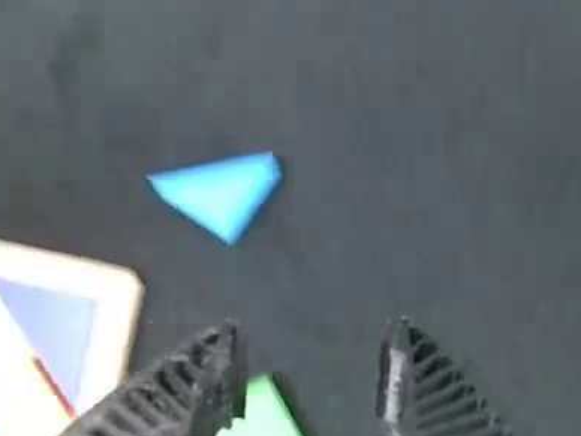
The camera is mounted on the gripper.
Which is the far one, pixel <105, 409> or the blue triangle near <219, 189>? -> the blue triangle near <219, 189>
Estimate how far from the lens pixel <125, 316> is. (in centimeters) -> roughly 26.0 cm
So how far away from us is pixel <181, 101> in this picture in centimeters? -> roughly 26.0 cm
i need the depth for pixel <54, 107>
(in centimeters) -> roughly 26.3 cm
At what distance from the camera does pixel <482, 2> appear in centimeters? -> roughly 25.6 cm
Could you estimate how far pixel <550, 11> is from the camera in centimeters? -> roughly 25.6 cm
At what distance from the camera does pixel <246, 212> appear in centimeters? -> roughly 25.6 cm
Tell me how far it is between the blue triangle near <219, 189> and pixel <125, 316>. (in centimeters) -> roughly 6.1 cm
